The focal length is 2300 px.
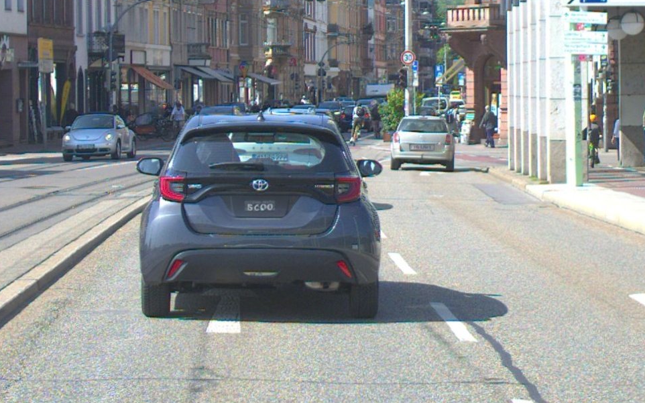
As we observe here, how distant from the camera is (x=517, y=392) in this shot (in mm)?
12547

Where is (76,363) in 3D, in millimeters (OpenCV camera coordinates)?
(-1478, 968, 13825)

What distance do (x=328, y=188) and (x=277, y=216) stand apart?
1.43 feet

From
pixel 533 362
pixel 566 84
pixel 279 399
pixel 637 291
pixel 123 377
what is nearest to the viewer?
pixel 279 399

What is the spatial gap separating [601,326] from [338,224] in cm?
207

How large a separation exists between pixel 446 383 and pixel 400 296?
5.70 meters

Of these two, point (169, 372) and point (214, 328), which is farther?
point (214, 328)

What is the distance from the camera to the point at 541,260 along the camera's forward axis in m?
23.0

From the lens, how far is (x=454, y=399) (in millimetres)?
12260

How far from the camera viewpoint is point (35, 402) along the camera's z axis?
12.0 m

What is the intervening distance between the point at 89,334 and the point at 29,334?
0.52m

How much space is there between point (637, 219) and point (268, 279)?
15.4m

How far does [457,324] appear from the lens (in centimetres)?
1642

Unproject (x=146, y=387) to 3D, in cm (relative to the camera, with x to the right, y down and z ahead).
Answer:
(-96, 101, 1257)

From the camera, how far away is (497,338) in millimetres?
15479

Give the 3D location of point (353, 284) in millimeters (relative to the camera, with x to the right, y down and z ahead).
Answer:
(213, 578, 16103)

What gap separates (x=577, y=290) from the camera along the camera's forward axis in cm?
1962

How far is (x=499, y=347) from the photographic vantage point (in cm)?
1496

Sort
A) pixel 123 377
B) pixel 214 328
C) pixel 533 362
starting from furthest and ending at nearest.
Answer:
pixel 214 328 > pixel 533 362 > pixel 123 377

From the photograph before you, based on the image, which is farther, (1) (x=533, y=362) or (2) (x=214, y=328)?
(2) (x=214, y=328)

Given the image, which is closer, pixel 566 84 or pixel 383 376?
pixel 383 376

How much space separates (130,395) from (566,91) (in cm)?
3566

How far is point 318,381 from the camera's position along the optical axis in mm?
13007
